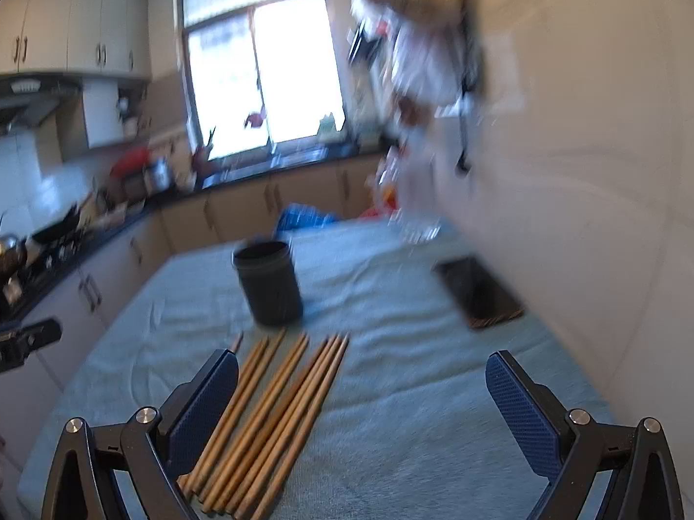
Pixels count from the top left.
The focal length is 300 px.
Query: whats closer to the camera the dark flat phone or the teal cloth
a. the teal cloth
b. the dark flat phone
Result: a
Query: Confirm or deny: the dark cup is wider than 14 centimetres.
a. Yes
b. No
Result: b
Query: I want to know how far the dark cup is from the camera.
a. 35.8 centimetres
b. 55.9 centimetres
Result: a
